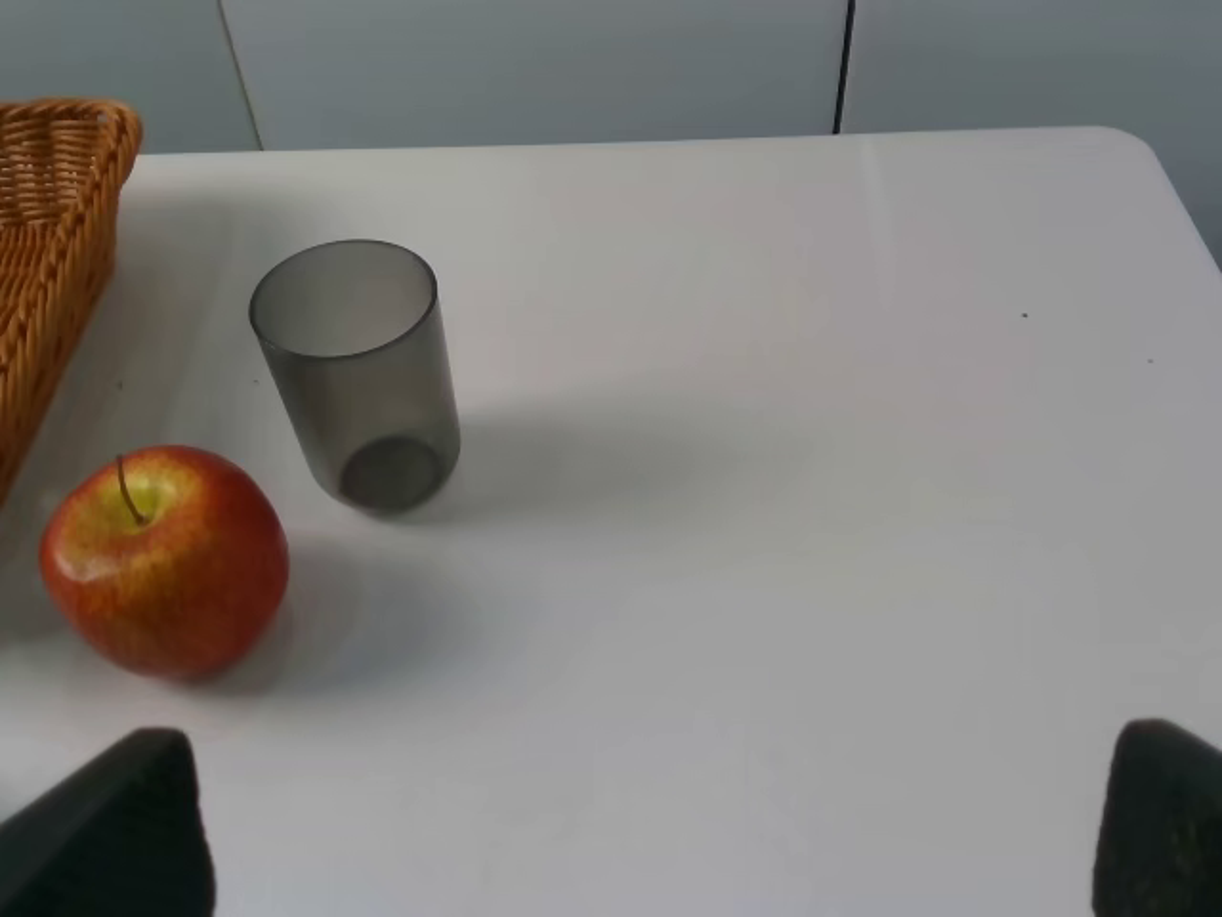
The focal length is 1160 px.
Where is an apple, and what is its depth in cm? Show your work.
Location: (163, 558)
Edges: (90, 480), (253, 644)
Span in the image = sqrt((253 - 90)^2 + (644 - 480)^2) = 231 px
Real span: about 8.2 cm
Distance from the camera = focal length * real span / span in the image = 1160 * 8.2 / 231 = 41.2 cm
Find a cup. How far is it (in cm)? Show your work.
Location: (346, 316)
Edges: (334, 244), (375, 510)
Span in the image = sqrt((375 - 334)^2 + (510 - 244)^2) = 269 px
Real span: about 11.0 cm
Distance from the camera = focal length * real span / span in the image = 1160 * 11.0 / 269 = 47.4 cm
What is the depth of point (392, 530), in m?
0.485
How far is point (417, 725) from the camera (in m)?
0.425
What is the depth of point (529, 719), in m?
0.425
